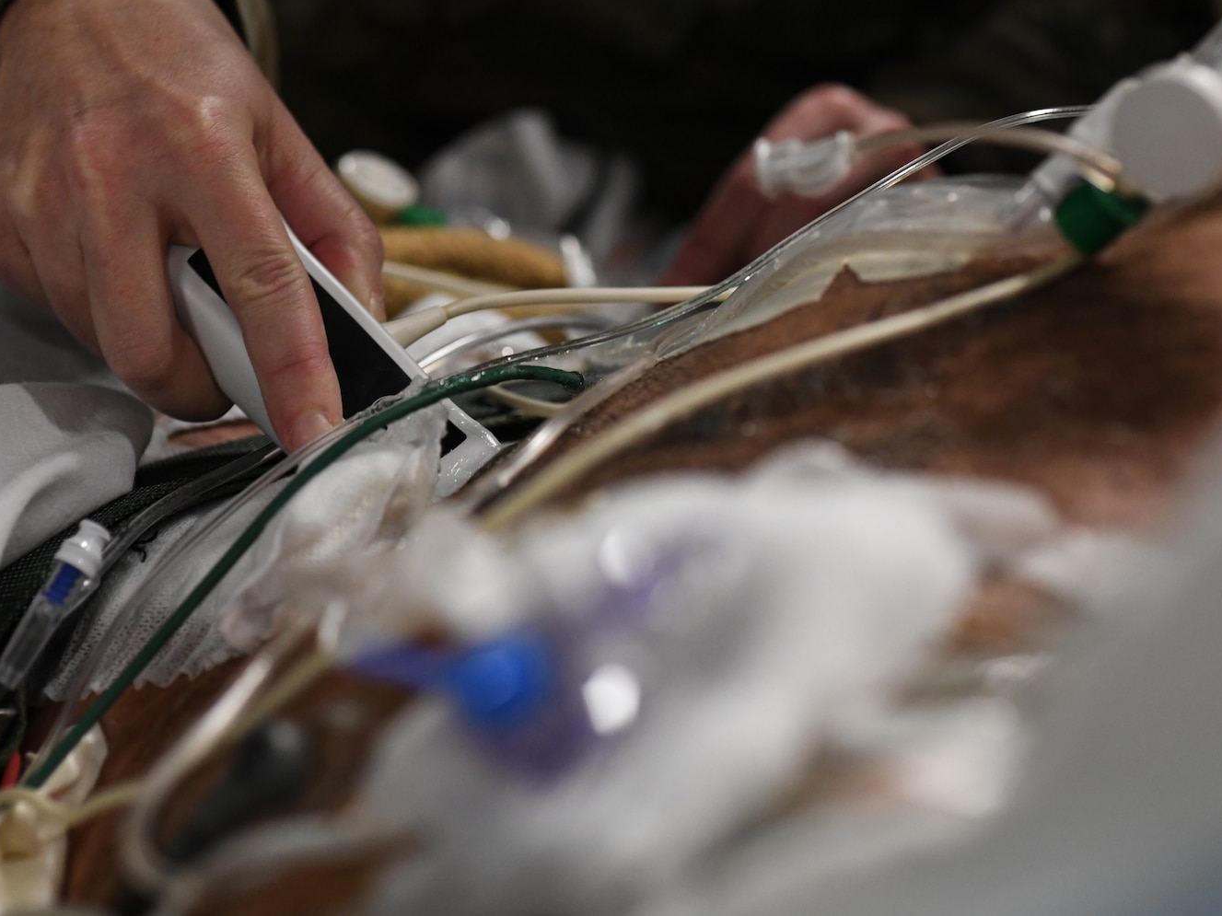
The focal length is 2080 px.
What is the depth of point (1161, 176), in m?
0.617
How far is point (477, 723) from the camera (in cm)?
51.6
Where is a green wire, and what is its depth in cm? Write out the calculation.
Location: (254, 531)
Edge pixels: (22, 780), (530, 365)
Size in the image = √((530 - 22)² + (780 - 365)²) = 656 px
Physical size ≈ 22.0 cm
Distance = focal length × physical size / size in the image = 2080 × 22.0 / 656 = 69.8 cm
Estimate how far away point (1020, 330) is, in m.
0.623
